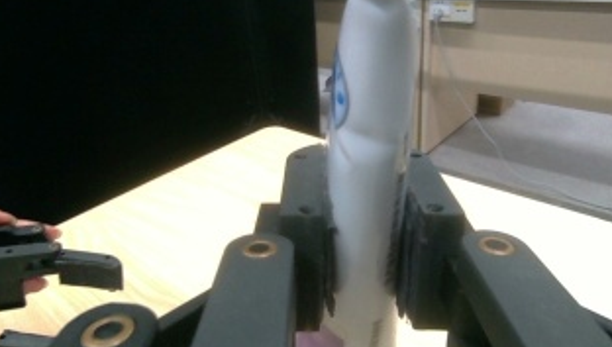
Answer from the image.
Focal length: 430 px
In camera coordinates, the point at <224, 183> has a depth of 0.5 m.
Seen from the camera, the point at <503, 189> lies at a depth of 1.6 m.
From where the picture was taken, the point at <446, 91> is about 1.8 m away.
The point at <434, 73> appears at a camera distance of 1.7 m.
The range from the camera to the point at <201, 71> is 1.4 m.
The point at <599, 193> appears at a camera distance of 1.6 m.
Along the camera's viewing axis, the point at <6, 67> is 1.0 m out.
